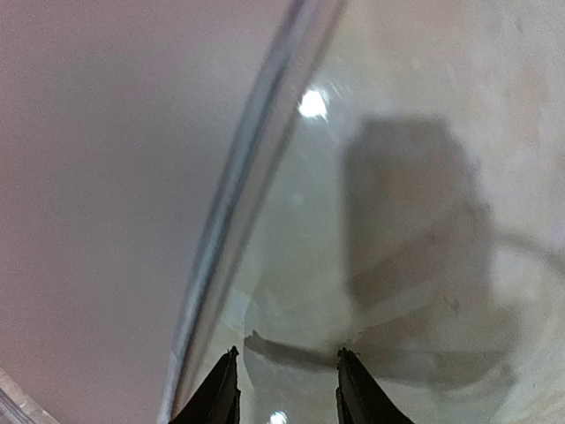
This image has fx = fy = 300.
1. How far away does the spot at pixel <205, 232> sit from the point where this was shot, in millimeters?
98 mm or so.
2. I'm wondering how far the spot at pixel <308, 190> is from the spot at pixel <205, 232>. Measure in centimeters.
Estimated: 4 cm.
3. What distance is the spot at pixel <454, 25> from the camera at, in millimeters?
It's roughly 67 mm from the lens.
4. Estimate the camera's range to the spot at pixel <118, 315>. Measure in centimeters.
Close to 12 cm.
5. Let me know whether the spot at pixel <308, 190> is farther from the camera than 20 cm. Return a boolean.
false
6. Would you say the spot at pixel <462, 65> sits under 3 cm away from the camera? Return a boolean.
false
